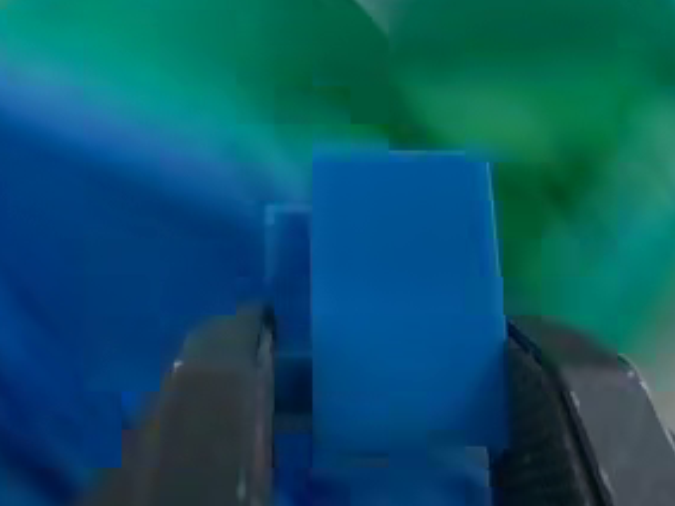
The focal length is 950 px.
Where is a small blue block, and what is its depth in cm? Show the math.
Pixel: (404, 254)
Edge pixels: (373, 148), (401, 452)
Apparent span = √((401 - 373)² + (452 - 148)²) = 305 px
Actual span ≈ 2.9 cm
Distance from the camera = focal length × actual span / apparent span = 950 × 2.9 / 305 = 9.0 cm
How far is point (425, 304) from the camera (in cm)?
8.7
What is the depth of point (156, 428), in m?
0.07
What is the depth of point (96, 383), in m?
0.23
